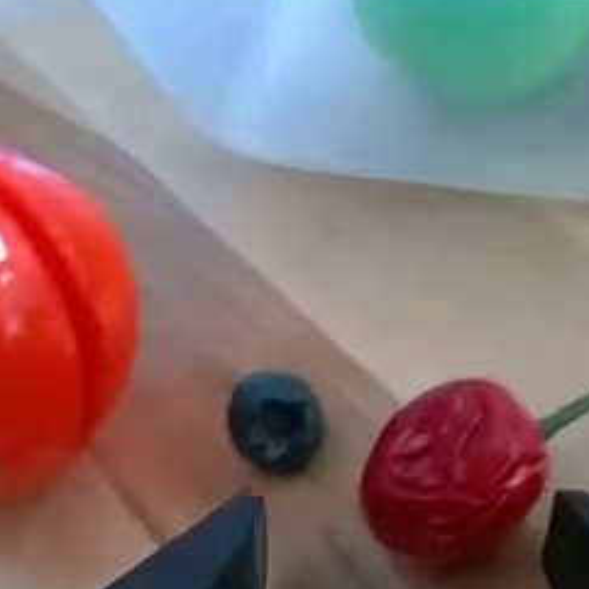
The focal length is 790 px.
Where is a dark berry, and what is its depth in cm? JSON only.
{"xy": [272, 409], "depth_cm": 12.2}
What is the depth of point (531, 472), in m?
0.105
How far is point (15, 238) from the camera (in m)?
0.105
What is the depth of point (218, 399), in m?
0.136
